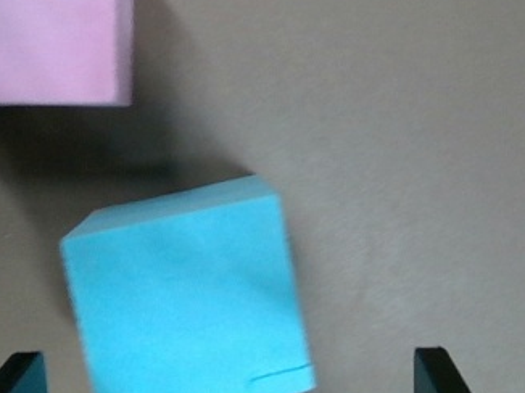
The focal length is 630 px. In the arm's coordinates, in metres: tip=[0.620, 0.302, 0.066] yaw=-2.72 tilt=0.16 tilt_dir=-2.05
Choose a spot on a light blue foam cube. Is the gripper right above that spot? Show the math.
Light blue foam cube: at (184, 322)
Going straight down, the gripper lands at: (228, 340)
Gap right in the image ≈ -0.011 m
Gap up in the image ≈ 0.006 m
Image right, in the arm's axes = (cos(yaw), sin(yaw)) = (cos(-2.72), sin(-2.72)) = (-0.912, -0.409)
Image up, in the arm's axes = (-sin(yaw), cos(yaw)) = (0.409, -0.912)
Move = gap right × image right + gap up × image up = -0.011 × (-0.912, -0.409) + 0.006 × (0.409, -0.912) = (0.012, -0.001) m
Goal = tip + move = (0.620, 0.302) + (0.012, -0.001) = (0.632, 0.301) m
Distance to move = √(0.012² + (-0.001)²) = 0.012 m
Lined up (within 0.02 m)? 0.012 < 0.02, so yes
